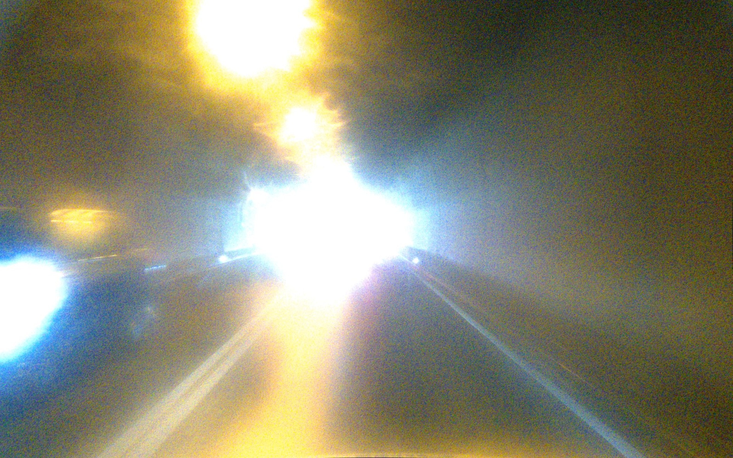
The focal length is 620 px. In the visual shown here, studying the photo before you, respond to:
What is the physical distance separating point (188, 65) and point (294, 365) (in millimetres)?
9454

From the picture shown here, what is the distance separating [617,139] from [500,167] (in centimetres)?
689

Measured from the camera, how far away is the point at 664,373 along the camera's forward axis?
584cm

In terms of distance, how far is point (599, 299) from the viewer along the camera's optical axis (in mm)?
9076

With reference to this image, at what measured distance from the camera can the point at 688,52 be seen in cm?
662

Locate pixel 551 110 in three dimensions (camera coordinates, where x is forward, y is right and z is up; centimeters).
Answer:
(1126, 327, 200)

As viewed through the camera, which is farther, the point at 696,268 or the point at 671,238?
the point at 671,238

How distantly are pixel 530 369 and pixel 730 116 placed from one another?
3.17 metres

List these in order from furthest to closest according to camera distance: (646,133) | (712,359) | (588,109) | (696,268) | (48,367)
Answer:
1. (588,109)
2. (646,133)
3. (696,268)
4. (712,359)
5. (48,367)

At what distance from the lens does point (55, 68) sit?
40.9ft

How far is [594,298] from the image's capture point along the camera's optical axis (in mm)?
9134

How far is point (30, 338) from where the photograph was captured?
17.7ft

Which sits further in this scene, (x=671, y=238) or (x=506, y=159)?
(x=506, y=159)

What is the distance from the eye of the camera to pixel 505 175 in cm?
1527

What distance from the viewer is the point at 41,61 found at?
11910mm

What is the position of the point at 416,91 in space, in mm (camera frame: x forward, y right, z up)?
(17069, 1226, 3542)

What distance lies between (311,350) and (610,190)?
499 centimetres

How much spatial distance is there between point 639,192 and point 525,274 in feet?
17.1

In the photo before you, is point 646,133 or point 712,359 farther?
point 646,133

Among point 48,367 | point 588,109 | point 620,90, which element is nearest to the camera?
point 48,367

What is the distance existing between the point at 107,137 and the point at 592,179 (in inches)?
491

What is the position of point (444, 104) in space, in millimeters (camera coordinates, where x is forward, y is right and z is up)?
(18547, 2163, 3476)

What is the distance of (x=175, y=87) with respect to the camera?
16.2 metres
